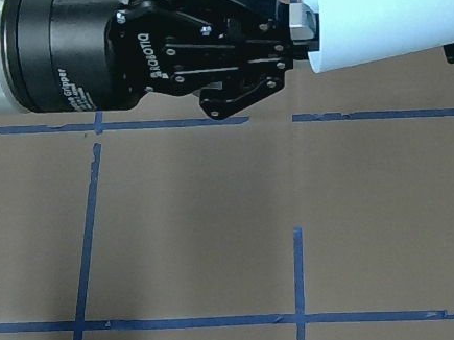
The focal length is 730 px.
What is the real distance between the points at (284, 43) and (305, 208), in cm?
46.2
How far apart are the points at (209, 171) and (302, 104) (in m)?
0.14
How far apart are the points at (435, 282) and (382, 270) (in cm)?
5.8
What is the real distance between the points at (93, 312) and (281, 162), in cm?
26.9
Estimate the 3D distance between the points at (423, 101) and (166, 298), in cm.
38.0
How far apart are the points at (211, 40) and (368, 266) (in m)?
0.48
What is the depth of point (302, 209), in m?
0.83
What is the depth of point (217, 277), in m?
0.81
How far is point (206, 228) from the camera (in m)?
0.83
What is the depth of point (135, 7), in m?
0.37
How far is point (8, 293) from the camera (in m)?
0.81
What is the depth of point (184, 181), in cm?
86.0
